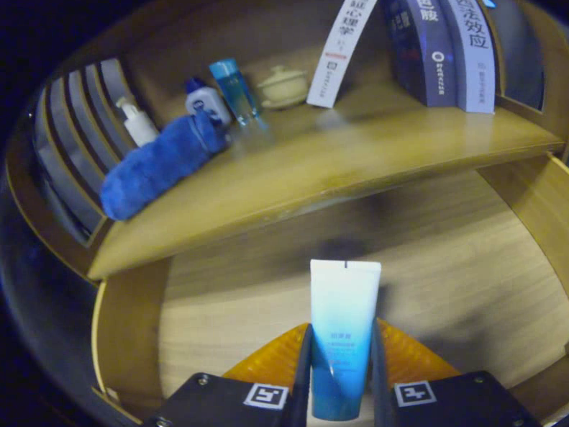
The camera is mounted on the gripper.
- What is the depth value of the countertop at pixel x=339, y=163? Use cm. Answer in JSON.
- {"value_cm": 16.8}
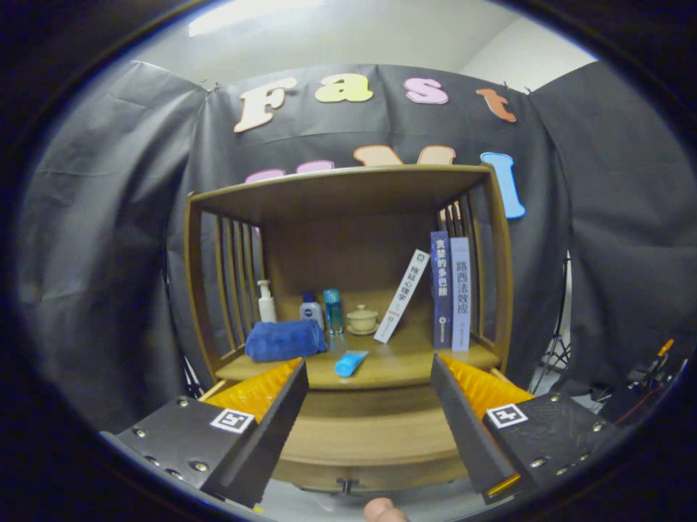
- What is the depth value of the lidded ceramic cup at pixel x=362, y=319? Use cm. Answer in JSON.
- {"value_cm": 57.6}
